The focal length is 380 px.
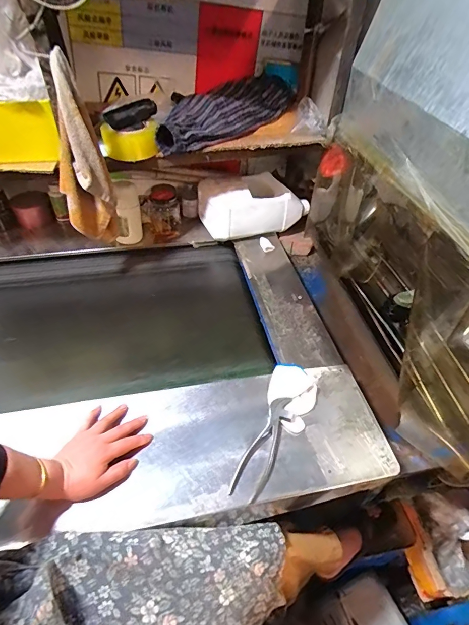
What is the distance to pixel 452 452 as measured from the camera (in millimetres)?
697

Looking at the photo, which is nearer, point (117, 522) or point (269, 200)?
point (117, 522)

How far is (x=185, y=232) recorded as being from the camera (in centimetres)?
109.0

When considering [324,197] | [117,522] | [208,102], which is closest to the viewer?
[117,522]

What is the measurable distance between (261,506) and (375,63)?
83.5 cm

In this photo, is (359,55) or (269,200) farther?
(269,200)

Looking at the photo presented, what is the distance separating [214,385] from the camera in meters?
0.693

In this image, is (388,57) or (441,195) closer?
(441,195)

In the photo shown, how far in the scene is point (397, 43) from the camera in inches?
26.77

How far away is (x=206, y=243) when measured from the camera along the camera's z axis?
1057 millimetres

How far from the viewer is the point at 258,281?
0.949 meters

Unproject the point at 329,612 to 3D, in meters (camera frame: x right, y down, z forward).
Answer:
(0.243, 0.766, 0.960)

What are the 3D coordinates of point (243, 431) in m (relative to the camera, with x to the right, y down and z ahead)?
(0.016, 0.203, 0.642)

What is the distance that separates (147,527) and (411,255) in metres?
0.636

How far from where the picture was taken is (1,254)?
3.096ft

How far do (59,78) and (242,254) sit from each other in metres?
0.552

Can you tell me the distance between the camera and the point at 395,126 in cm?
67.9

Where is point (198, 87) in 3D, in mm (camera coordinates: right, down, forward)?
(-96, -607, 1011)

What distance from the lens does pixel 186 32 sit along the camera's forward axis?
0.913 meters

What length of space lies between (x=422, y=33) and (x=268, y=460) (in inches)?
30.01

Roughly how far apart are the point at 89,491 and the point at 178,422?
16.9cm

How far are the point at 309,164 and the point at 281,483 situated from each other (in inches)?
37.06

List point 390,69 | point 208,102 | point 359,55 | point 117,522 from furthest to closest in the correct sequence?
point 208,102, point 359,55, point 390,69, point 117,522
